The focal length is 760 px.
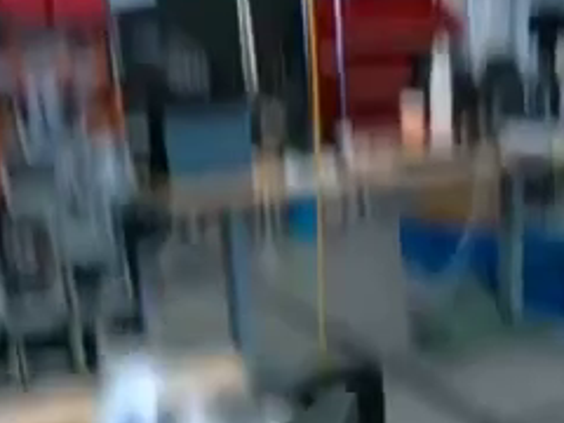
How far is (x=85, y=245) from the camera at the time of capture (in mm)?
2142

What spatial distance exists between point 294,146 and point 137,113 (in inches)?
25.53

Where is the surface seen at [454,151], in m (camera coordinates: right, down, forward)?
(0.610, -0.212, 2.646)

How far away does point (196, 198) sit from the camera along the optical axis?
213.9cm

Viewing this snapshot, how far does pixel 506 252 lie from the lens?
3.023 meters

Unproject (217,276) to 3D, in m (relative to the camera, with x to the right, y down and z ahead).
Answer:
(-0.294, 0.319, 3.784)

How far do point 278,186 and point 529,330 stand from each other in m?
1.468

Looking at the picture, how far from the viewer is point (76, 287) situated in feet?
7.034

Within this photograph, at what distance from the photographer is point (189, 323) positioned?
321.0cm

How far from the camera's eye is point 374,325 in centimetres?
324.5

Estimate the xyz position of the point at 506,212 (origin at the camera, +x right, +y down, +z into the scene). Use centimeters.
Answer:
(90.3, 0.1, 297.5)

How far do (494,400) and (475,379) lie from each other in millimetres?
185

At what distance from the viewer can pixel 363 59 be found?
425.4 cm

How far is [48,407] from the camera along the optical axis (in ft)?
2.135

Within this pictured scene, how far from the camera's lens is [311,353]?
299.7cm
